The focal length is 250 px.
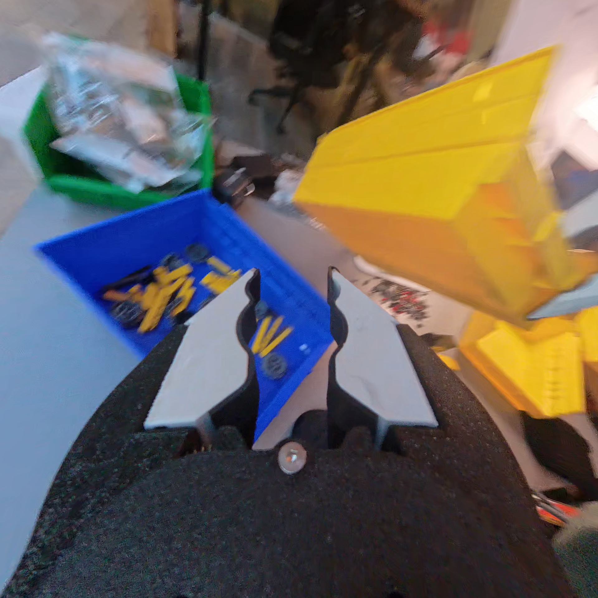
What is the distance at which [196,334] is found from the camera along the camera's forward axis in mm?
89

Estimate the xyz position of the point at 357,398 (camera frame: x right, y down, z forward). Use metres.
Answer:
(0.016, 0.027, 0.068)

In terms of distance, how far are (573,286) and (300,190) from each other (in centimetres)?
27.2

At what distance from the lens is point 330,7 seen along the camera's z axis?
1.708 metres

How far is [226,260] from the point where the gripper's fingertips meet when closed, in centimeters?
29.6

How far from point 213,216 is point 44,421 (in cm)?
30.9

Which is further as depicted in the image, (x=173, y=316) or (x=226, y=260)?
(x=226, y=260)

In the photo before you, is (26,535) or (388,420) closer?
(388,420)

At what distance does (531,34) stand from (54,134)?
0.676 meters

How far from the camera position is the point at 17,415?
9.84 inches

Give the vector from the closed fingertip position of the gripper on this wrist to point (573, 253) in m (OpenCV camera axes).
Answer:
(0.207, -0.020, 0.036)

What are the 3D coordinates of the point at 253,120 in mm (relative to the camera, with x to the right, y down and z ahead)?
(-369, -1442, 2028)

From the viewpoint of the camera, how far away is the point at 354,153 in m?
0.248

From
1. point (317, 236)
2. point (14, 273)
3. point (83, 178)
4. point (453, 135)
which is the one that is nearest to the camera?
point (453, 135)

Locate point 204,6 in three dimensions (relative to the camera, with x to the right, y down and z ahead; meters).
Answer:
(-0.521, -1.614, 1.382)

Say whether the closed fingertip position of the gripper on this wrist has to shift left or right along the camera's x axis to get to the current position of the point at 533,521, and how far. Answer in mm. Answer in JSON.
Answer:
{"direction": "right", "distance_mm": 44}

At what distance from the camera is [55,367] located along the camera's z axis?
0.280 m

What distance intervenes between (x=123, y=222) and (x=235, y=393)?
320 mm

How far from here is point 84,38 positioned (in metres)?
1.650

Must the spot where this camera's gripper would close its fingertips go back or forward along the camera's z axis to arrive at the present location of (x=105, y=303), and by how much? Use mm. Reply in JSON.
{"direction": "forward", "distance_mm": 176}

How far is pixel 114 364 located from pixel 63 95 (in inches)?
13.96

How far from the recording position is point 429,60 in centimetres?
205.7

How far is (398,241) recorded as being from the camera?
0.219m

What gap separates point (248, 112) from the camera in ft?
6.752

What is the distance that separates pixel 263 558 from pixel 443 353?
624 mm

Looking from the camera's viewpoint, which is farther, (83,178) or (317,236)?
(317,236)

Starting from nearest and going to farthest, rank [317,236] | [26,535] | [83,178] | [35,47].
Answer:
[26,535] < [83,178] < [317,236] < [35,47]
